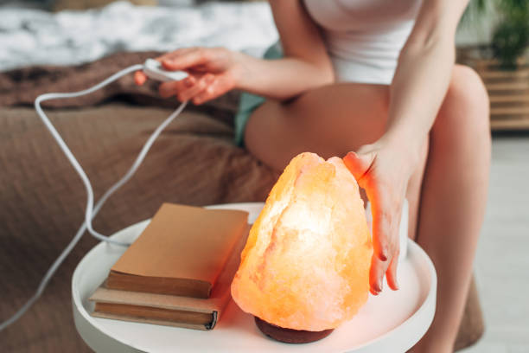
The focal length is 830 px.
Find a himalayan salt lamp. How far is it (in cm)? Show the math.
Position in the image: (306, 252)
Edges: (285, 340), (330, 158)
Size in pixels = sqrt((330 - 285)**2 + (340 - 158)**2) = 187 px
True size ~ 19.3 cm
Distance from the camera = focal length * true size / size in pixels = 830 * 19.3 / 187 = 85.7 cm
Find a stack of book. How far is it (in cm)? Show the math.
Position in the image: (175, 269)
Edges: (94, 316), (246, 221)
Size in pixels = sqrt((246 - 94)**2 + (316 - 221)**2) = 179 px
True size ~ 20.6 cm
Distance from the camera = focal length * true size / size in pixels = 830 * 20.6 / 179 = 95.5 cm
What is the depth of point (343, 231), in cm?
86.0
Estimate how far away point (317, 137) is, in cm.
136.5
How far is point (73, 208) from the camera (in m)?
1.431
